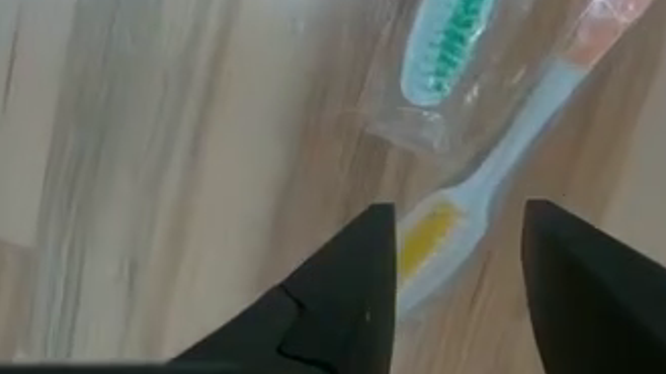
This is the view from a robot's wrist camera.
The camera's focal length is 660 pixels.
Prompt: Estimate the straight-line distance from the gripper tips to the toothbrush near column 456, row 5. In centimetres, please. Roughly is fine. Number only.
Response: 5

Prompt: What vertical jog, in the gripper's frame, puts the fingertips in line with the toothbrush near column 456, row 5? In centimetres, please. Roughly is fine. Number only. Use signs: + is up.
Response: 3

